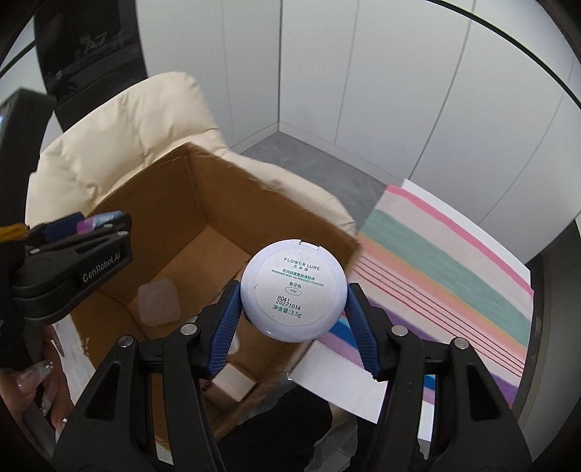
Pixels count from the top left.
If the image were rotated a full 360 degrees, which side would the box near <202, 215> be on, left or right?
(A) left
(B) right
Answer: (A)
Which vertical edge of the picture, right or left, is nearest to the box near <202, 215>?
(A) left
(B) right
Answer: (A)
